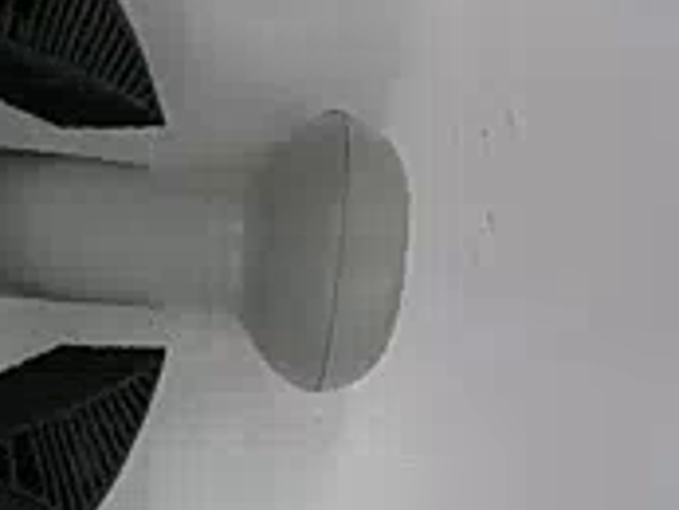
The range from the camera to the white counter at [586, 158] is 32.2 cm.
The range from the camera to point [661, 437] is 36.6 cm.
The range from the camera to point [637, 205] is 34.1 cm.
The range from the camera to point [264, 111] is 24.9 cm.
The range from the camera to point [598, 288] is 33.3 cm.
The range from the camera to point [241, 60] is 24.4 cm.
